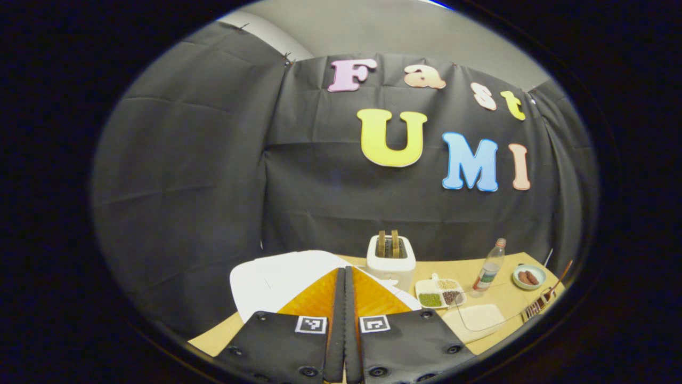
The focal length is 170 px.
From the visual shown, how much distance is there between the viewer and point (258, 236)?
956mm

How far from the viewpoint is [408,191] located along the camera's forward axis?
766 mm

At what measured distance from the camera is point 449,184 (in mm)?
701

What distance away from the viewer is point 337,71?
33.84 inches

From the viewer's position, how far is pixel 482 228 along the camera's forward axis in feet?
2.16

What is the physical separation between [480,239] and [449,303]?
0.55 m

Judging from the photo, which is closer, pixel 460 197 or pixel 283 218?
pixel 460 197

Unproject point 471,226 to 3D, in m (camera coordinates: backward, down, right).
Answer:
(-0.683, 0.187, 0.673)

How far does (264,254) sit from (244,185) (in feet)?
1.77

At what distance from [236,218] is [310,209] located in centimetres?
42.8

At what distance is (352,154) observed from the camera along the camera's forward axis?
2.711 ft

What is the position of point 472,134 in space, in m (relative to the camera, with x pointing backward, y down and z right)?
(-0.636, -0.353, 0.681)

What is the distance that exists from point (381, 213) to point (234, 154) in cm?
84.1

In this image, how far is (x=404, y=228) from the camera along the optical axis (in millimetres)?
783

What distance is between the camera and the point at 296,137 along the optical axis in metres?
0.92

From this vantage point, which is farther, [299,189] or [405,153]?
[299,189]
